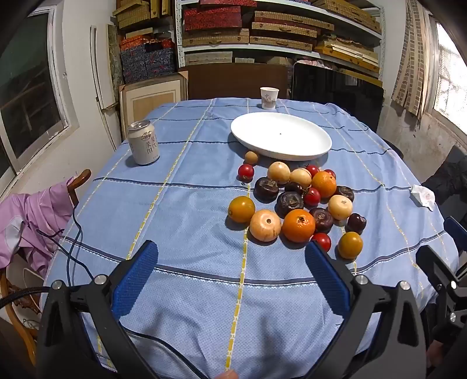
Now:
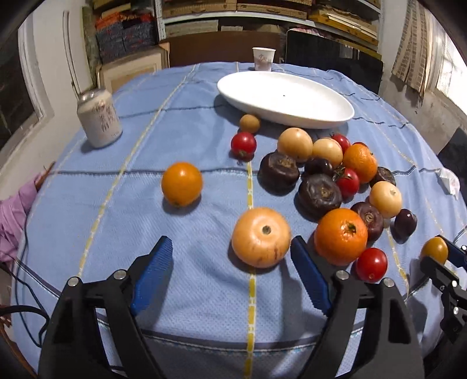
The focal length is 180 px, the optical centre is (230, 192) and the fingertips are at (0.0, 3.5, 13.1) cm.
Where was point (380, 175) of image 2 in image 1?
[340, 191]
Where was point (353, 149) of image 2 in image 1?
[317, 175]
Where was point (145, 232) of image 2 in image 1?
[184, 219]
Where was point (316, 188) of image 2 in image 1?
[287, 199]
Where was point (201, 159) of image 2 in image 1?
[219, 180]
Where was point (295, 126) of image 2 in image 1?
[282, 159]
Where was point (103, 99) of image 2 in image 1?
[150, 130]
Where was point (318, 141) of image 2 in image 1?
[294, 171]
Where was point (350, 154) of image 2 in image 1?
[315, 178]
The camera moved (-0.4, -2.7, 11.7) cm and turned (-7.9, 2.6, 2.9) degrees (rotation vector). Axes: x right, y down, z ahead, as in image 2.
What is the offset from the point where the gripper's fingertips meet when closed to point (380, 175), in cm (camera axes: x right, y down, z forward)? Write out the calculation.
Match in image 1: (340, 191)
Lens distortion: too large to triangulate
Estimated depth ~ 16.2 cm
Right of the camera ~ 18.3 cm
Down from the camera ~ -2.1 cm
Offset = (right, down, depth) - fingertips = (18.3, -2.1, 16.2) - (0.0, 3.5, 13.1) = (18.3, -5.6, 3.1) cm
Between the fingers? no
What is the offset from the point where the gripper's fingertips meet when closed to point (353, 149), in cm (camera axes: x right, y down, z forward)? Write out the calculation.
Match in image 1: (317, 175)
Lens distortion: too large to triangulate
Estimated depth ~ 16.3 cm
Right of the camera ~ 13.6 cm
Down from the camera ~ -4.7 cm
Offset = (right, down, depth) - fingertips = (13.6, -4.7, 16.3) - (0.0, 3.5, 13.1) = (13.6, -8.2, 3.2) cm
Between the fingers? no
